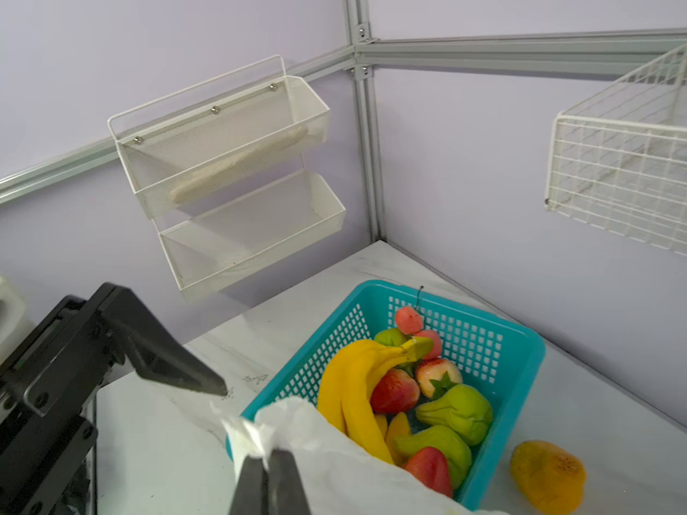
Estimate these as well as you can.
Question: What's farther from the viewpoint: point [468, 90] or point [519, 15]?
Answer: Point [468, 90].

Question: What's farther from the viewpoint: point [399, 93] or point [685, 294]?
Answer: Point [399, 93].

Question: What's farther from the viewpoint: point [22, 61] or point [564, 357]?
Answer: Point [564, 357].

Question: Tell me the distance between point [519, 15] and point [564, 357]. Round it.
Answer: About 44 cm.

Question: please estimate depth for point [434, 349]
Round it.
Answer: About 57 cm.

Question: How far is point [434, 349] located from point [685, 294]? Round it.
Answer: About 27 cm.

